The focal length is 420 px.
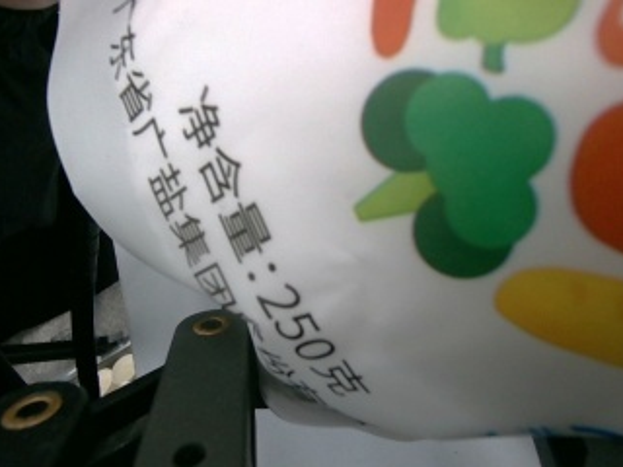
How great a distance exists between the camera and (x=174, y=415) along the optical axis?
64mm

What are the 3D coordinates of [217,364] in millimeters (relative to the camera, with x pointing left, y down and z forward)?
(16, 23, 74)

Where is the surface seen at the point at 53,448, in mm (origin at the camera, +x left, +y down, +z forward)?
(36, 30, 62)

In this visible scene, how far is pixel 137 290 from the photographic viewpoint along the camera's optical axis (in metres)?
0.247

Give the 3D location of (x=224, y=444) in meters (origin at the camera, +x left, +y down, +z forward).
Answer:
(0.012, 0.029, 0.059)

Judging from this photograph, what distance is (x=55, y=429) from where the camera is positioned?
0.212 feet

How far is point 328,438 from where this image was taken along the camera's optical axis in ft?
0.475

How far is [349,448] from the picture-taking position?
139 mm

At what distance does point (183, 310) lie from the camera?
0.219 metres

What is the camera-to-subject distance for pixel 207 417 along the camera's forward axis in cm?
6.3

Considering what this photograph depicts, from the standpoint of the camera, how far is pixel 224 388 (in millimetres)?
69

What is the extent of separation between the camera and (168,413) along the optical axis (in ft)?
0.210
